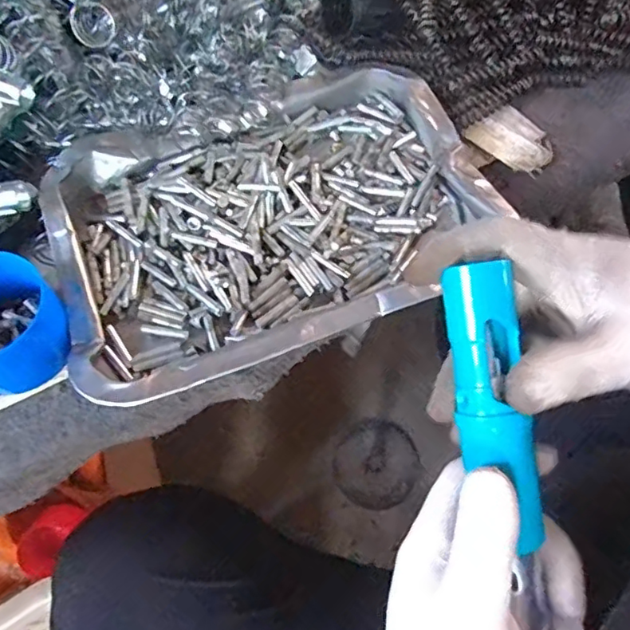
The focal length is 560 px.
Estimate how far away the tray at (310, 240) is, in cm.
33.9
